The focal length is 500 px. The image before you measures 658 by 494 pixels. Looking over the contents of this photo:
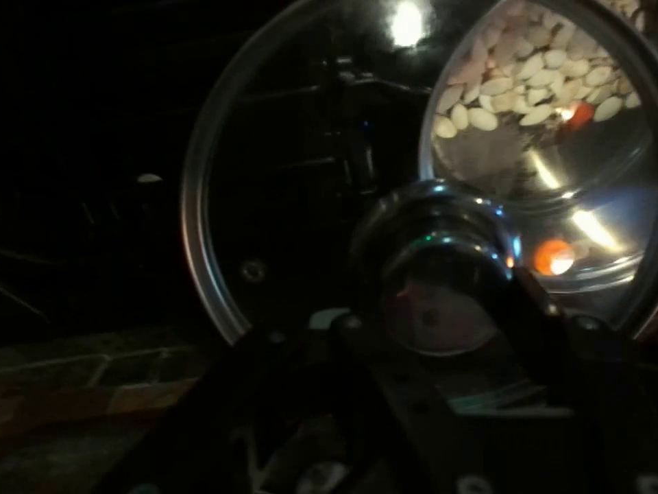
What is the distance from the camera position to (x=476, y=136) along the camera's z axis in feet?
1.10

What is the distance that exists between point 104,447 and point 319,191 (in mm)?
290

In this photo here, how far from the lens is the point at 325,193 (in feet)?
1.32

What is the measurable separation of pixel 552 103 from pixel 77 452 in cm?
46.8

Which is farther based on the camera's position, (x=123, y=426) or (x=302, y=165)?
(x=123, y=426)

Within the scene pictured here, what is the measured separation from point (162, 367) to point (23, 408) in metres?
0.14

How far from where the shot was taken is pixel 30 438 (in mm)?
468

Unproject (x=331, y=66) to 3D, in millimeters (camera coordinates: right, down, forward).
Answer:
(2, -123, 344)

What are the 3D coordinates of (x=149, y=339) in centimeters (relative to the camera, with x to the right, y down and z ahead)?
(-18.2, 9.5, 51.8)

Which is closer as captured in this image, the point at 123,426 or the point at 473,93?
the point at 473,93

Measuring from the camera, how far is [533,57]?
0.30m

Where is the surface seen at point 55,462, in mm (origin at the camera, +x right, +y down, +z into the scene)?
(-235, 185, 439)

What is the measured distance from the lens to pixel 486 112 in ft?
1.07

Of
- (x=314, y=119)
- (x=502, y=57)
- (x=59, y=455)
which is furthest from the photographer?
(x=59, y=455)

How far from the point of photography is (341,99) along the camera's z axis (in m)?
0.36

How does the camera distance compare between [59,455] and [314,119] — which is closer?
[314,119]

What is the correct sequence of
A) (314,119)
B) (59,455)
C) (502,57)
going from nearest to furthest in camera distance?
(502,57) < (314,119) < (59,455)

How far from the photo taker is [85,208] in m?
0.42

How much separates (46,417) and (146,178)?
0.854ft

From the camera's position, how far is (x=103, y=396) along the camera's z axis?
0.49 m

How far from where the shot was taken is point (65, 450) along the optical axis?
0.45 metres

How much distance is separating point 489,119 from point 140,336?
1.289 ft

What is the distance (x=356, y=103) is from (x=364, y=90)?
12 mm
